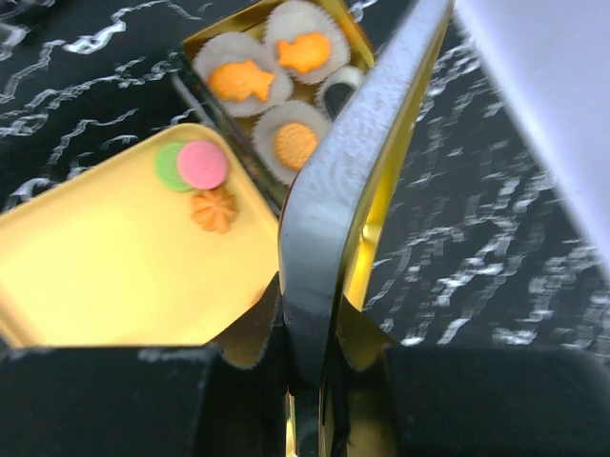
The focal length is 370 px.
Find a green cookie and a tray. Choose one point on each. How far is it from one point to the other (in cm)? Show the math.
Green cookie: pixel (166, 161), depth ≈ 32.1 cm
Tray: pixel (109, 264), depth ≈ 30.6 cm
Gap in the image plane ≈ 9.7 cm
Depth gap = 32.1 - 30.6 = 1.5 cm
Distance = sqrt(gap in the image plane^2 + depth gap^2) = sqrt(9.7^2 + 1.5^2) = 9.8 cm
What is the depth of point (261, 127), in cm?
34.3
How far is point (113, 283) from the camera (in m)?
0.306
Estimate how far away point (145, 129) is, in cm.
32.7
